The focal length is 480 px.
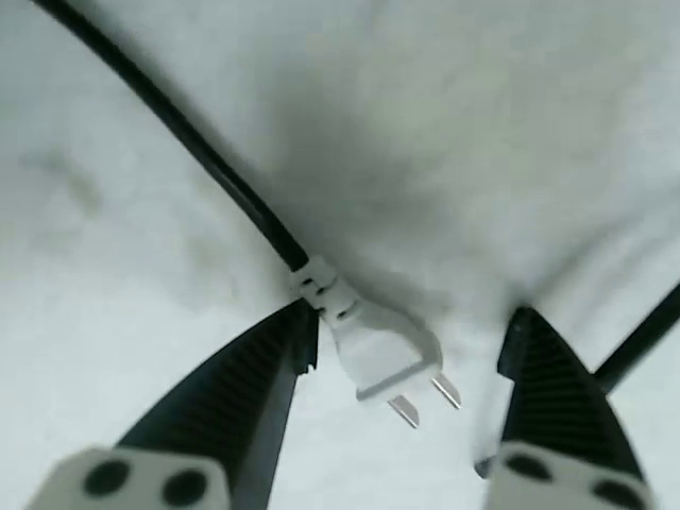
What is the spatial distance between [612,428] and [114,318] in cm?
11.1

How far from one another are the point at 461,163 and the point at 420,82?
20mm

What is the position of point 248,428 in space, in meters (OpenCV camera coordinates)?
(-0.015, 0.033, 0.087)

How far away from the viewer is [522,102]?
0.100m

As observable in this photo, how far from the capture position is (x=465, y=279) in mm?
120

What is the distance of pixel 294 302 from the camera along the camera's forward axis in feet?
0.397

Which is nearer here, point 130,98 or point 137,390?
point 130,98

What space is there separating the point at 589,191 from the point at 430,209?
0.117 ft

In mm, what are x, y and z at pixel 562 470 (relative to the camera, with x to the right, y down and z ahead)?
(35, 34, 73)

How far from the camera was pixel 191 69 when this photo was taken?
0.312 feet

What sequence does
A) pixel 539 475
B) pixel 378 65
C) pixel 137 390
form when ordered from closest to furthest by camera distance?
pixel 539 475 < pixel 378 65 < pixel 137 390

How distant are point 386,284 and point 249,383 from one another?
4.2 cm

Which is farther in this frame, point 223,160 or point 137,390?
point 137,390

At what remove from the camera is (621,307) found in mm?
125

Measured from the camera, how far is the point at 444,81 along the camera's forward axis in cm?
9.7

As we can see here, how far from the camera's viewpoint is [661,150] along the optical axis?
4.16 inches

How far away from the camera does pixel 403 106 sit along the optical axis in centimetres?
10.0
